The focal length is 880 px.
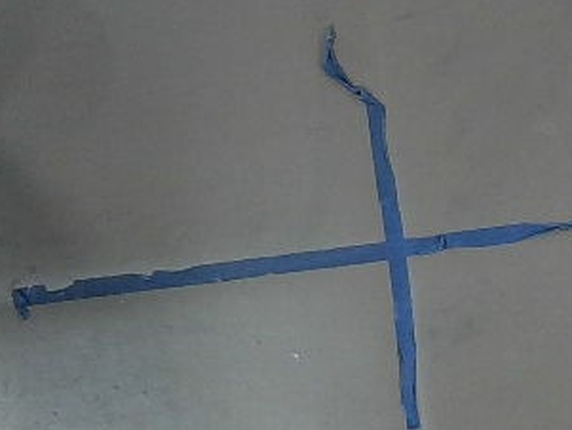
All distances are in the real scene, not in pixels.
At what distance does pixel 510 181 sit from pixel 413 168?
0.171 feet

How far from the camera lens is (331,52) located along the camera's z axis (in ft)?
1.53

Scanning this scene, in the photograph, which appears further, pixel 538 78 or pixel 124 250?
pixel 124 250

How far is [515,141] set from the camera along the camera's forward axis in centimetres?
45.7

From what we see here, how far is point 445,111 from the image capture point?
0.46 m

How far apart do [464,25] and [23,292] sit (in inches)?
10.78

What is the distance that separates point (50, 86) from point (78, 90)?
1.5 centimetres

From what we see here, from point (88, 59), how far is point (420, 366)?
0.24 m

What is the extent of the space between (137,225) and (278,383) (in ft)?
0.37

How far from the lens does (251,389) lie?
485 millimetres

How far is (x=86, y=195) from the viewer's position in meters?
0.49

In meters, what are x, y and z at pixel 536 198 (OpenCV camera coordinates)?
(0.133, -0.009, 0.458)

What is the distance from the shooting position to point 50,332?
19.48 inches

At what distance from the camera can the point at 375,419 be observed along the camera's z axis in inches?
18.82

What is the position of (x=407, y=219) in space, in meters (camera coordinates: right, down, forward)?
(0.065, 0.002, 0.467)

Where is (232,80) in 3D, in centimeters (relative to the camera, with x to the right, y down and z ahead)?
(-2.7, -6.9, 47.2)

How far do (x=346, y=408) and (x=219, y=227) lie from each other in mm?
120

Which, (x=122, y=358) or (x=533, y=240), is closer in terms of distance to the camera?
(x=533, y=240)

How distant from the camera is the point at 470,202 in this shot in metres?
0.46

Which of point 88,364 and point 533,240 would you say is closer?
point 533,240

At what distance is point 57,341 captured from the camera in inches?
19.49
